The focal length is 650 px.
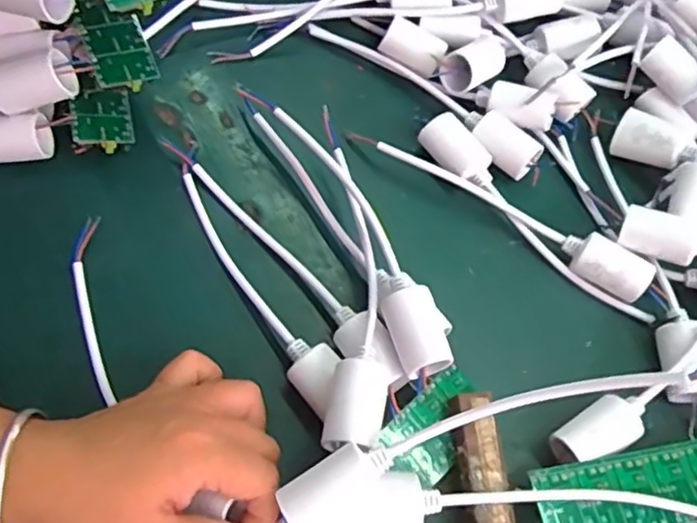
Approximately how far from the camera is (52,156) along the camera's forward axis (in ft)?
1.344

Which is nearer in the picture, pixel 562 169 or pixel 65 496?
pixel 65 496

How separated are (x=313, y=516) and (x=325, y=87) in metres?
0.305

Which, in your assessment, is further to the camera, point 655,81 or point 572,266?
point 655,81

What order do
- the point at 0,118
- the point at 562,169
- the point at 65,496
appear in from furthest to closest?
the point at 562,169 > the point at 0,118 > the point at 65,496

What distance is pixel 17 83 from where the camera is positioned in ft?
1.241

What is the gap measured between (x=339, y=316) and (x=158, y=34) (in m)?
0.244

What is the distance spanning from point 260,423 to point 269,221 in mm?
137

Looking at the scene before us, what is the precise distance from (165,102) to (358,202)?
0.514 feet

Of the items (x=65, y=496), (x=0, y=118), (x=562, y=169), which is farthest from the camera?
(x=562, y=169)

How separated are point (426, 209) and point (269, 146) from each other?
0.372 feet

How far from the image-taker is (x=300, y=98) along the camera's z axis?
473 mm

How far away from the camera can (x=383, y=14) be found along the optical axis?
46.8 cm

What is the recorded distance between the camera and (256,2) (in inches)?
19.30

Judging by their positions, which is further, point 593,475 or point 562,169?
point 562,169

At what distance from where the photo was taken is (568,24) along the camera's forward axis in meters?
0.489

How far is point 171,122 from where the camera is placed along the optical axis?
438 mm

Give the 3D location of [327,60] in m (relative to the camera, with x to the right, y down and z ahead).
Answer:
(-0.015, -0.146, 0.482)

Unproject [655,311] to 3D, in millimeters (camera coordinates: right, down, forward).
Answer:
(191, 31, 408)

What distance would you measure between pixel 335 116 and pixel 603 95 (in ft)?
0.646

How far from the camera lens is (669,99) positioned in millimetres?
469

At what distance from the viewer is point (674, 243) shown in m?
0.397

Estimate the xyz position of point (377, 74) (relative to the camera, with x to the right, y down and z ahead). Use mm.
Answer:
(21, -137, 484)
